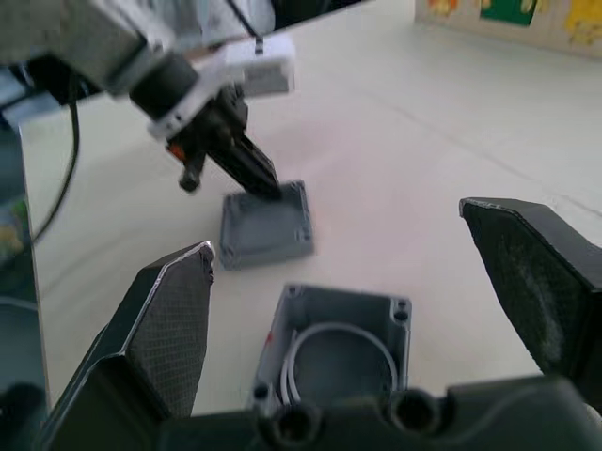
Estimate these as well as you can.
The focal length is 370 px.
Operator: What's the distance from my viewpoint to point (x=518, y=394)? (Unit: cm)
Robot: 4.6
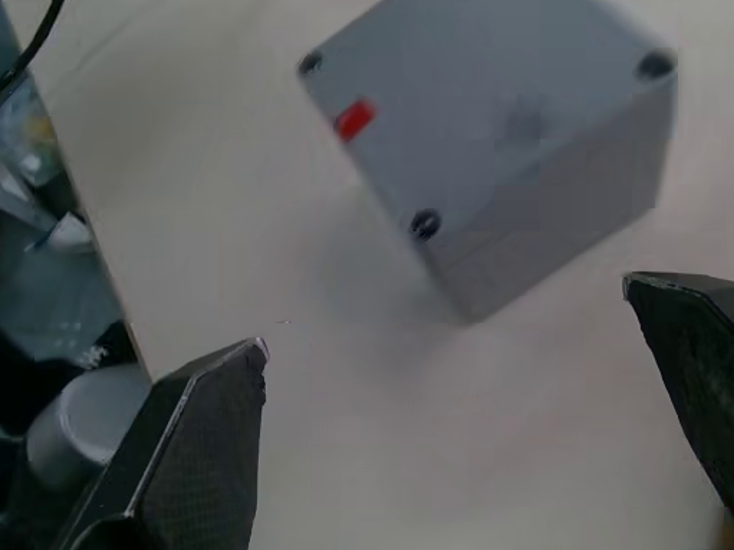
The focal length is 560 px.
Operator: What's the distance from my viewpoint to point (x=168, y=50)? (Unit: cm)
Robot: 29.0
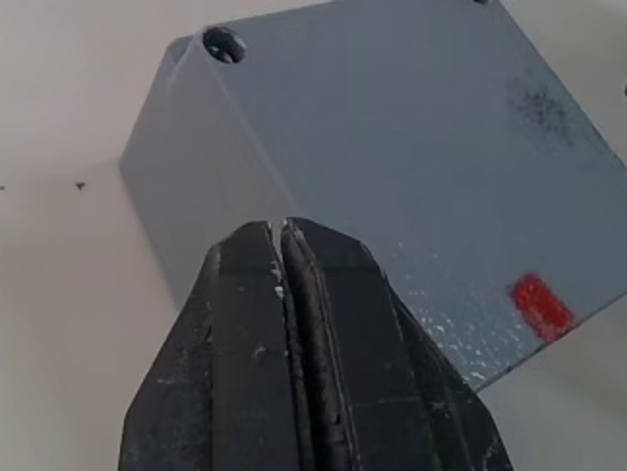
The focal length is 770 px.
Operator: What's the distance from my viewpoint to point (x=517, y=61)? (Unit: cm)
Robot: 16.2
